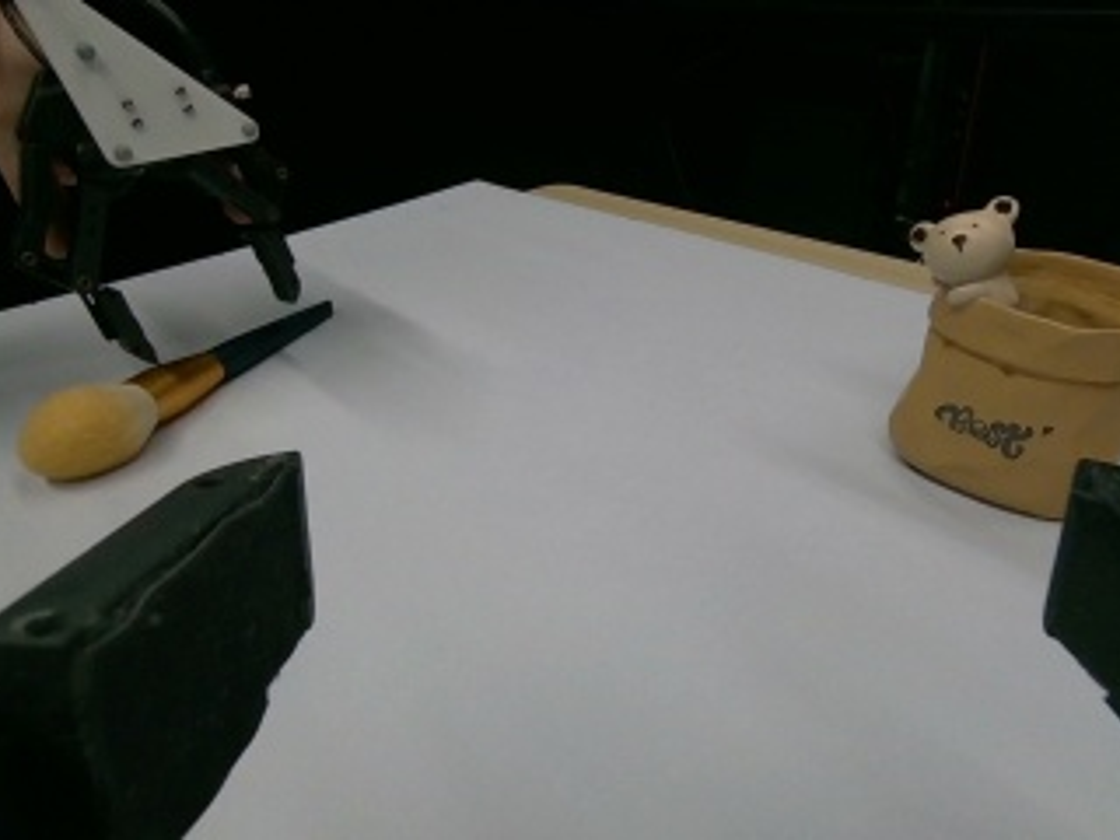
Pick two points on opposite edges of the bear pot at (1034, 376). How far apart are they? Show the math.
True size ≈ 9.9 cm
Edges: (951, 484), (1061, 254)
Size in pixels = √((1061 - 951)² + (484 - 254)²) = 255 px
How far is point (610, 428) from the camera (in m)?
0.341
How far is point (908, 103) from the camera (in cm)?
163.3
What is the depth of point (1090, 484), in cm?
8.3
